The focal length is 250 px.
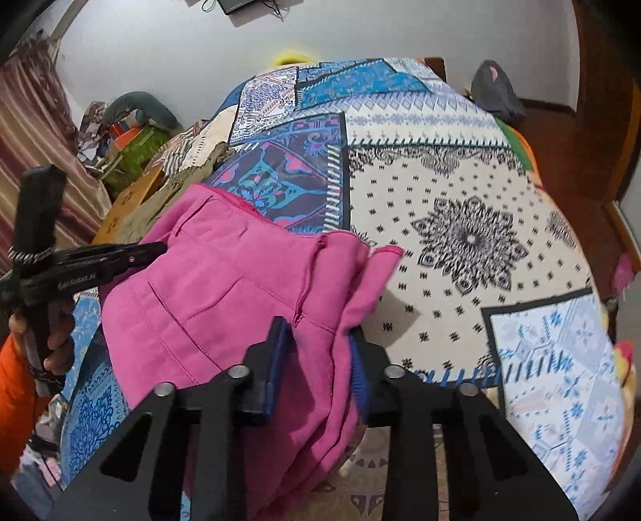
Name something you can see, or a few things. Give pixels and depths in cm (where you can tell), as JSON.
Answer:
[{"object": "grey bag", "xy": [497, 96]}, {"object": "orange sleeve", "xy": [15, 407]}, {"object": "pants", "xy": [224, 289], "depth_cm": 13.5}]

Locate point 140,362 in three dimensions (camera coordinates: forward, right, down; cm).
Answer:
(10.1, -9.2, 5.2)

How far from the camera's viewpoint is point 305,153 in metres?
0.27

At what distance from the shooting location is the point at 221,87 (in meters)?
1.20

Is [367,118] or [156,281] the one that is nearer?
[156,281]

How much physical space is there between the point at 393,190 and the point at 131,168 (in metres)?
1.69

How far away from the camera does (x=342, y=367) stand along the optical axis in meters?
0.11

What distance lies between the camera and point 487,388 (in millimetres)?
106

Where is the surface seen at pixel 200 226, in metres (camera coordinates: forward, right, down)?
(0.192, -0.096, -0.033)

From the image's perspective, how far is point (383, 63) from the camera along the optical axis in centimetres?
39.2

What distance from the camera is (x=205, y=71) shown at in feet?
3.54

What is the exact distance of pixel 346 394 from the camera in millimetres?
100

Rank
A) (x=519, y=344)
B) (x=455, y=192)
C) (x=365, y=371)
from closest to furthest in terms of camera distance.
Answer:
(x=365, y=371) < (x=519, y=344) < (x=455, y=192)

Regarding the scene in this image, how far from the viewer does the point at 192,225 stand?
19.6cm

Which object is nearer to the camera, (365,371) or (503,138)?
(365,371)

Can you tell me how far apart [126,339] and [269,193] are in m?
0.20

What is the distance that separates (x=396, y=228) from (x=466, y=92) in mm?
1679

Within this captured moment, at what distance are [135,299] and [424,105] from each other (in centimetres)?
38.9
